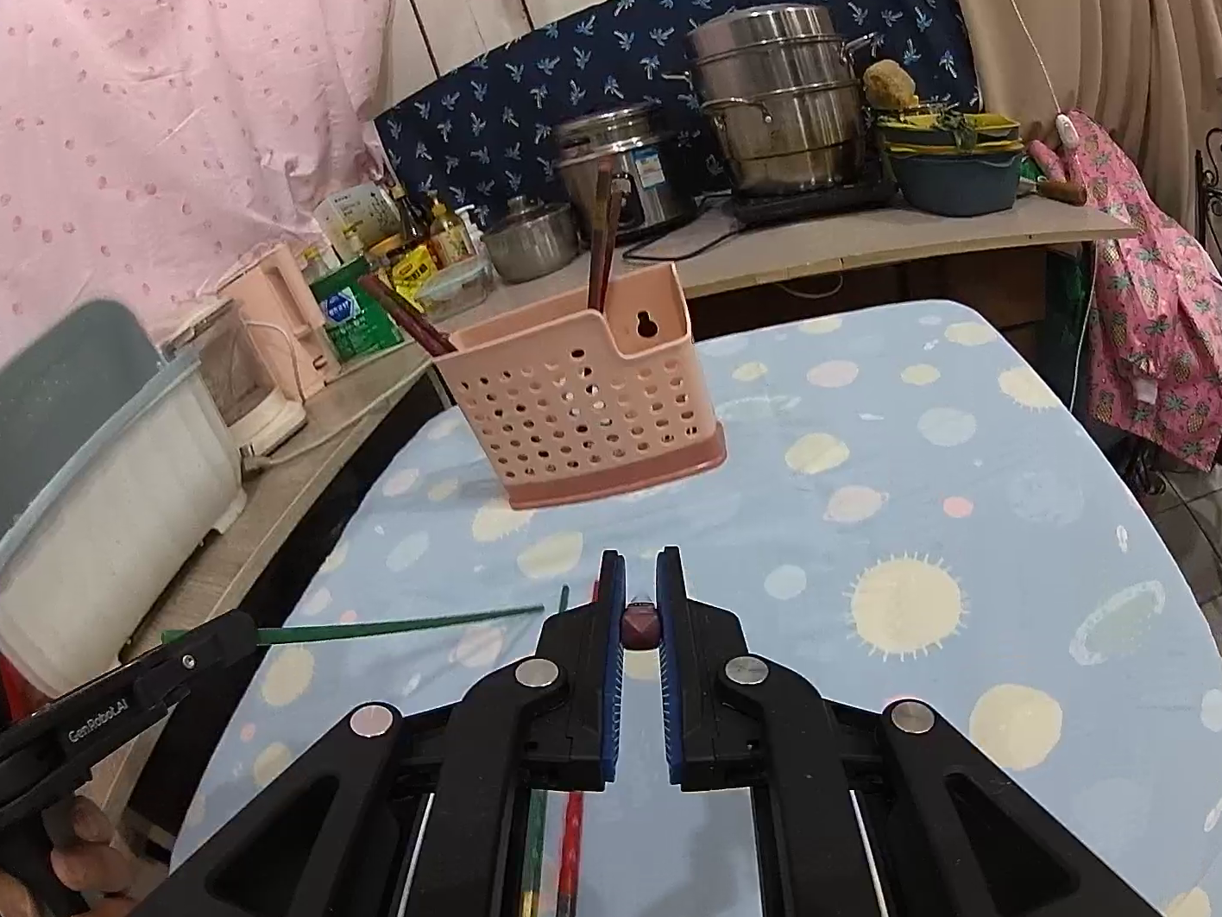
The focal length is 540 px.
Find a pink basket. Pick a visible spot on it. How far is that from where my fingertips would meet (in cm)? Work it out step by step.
Where the fingertips would meet: pixel (647, 583), depth ≈ 12.9 cm
Pink basket: pixel (579, 403), depth ≈ 38.3 cm
Forward = object depth - fingertip depth = 38.3 - 12.9 = 25.4 cm
Right of the fingertips ≈ -4.7 cm
Down from the fingertips ≈ -6.0 cm
Distance = √(forward² + right² + down²) = √(25.4² + (-4.7)² + (-6.0)²) = 26.5 cm
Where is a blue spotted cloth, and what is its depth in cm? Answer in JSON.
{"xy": [469, 138], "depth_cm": 114.3}
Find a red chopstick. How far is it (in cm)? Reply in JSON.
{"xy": [570, 828], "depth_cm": 20.5}
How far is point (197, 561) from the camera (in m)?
0.421
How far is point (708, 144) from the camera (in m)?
1.094
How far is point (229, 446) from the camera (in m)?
0.467
